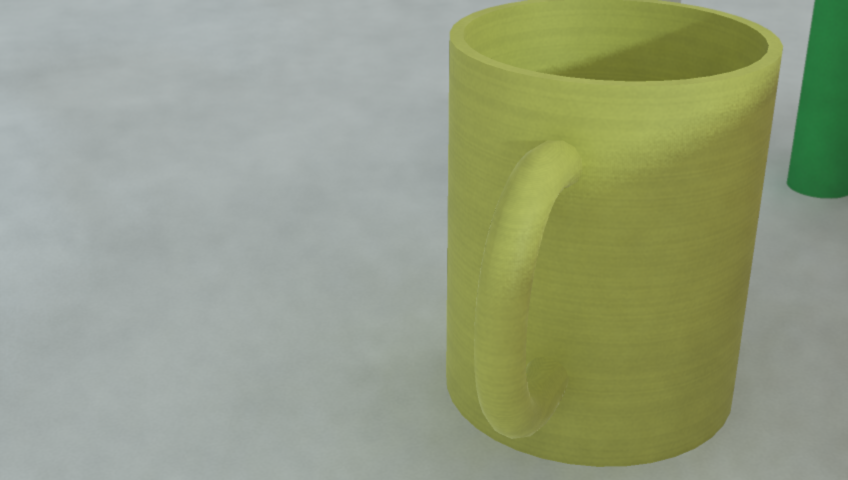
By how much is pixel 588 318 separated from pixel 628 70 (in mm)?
77

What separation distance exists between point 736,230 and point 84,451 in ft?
0.511

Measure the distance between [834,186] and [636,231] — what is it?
0.622 ft

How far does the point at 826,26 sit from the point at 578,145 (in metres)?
0.186

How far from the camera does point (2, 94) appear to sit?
0.494 meters

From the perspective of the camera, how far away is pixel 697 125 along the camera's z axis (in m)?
0.219

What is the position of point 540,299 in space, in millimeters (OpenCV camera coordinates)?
(25, 13, 239)

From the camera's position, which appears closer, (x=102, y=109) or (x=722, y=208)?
(x=722, y=208)

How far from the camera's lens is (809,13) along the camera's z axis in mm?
622

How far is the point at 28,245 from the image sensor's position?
356 millimetres

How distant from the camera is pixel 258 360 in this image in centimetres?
29.4

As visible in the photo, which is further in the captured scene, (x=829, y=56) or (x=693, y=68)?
(x=829, y=56)

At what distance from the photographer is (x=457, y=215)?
0.252 meters

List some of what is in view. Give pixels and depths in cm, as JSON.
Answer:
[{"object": "mug", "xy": [612, 227], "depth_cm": 22.7}]

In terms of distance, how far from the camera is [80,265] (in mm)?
343

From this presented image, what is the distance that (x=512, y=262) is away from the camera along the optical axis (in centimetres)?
19.9

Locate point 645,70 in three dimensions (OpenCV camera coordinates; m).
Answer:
(0.056, -0.043, 0.281)

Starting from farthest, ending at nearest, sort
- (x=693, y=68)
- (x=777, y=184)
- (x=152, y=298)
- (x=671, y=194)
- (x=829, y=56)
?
(x=777, y=184) > (x=829, y=56) > (x=152, y=298) > (x=693, y=68) > (x=671, y=194)
